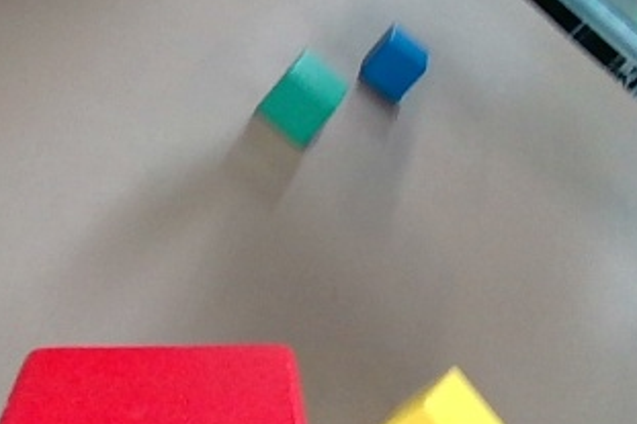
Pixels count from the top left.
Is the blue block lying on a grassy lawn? No, the blue block is on a plain, smooth greyish surface.
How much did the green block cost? I can't tell the green block's price from a photo.
how wide the blue cube located at [392, 64] is? A rough figure will do. Maybe 2 in.
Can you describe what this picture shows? Green and blue blocks sit on a plain greyish surface, with a red block-like object and a yellow one partly in view at the bottom edge.
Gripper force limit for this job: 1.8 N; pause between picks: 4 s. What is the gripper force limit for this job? 1.8 N
Need depth of the green cube located at [304, 97] from the camera. A rough figure will do. About 25 in from the camera.
